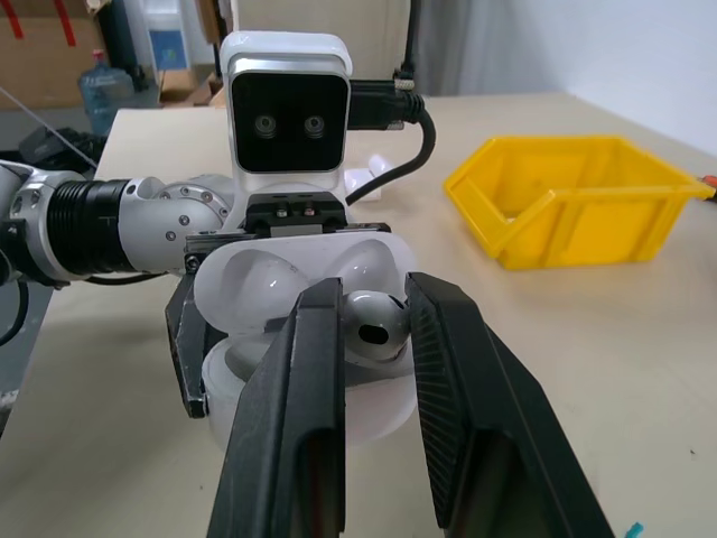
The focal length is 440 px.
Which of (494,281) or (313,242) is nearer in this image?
(313,242)

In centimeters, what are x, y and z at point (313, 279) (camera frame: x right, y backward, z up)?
(-1.1, -13.0, -0.3)

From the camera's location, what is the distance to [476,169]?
0.401 m

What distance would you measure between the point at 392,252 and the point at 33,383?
0.244 m

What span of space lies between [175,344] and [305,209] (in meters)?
0.064

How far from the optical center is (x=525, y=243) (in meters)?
0.329

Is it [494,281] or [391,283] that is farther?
[494,281]

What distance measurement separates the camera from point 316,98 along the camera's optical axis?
14.7cm

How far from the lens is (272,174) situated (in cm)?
16.4

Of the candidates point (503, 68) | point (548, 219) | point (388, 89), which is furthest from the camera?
point (503, 68)

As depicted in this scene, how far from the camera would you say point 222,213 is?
235 mm

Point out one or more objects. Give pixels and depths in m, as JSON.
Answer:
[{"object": "earbud", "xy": [374, 323], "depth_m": 0.094}, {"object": "open case", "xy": [281, 279], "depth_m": 0.128}]

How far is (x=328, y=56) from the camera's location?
5.89 inches

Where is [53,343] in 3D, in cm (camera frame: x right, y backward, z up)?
(-19.0, -28.0, -4.8)

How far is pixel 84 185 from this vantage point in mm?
240

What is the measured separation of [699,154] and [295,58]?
0.652 m

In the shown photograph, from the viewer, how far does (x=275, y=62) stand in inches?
5.50

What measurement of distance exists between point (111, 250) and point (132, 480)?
116 mm
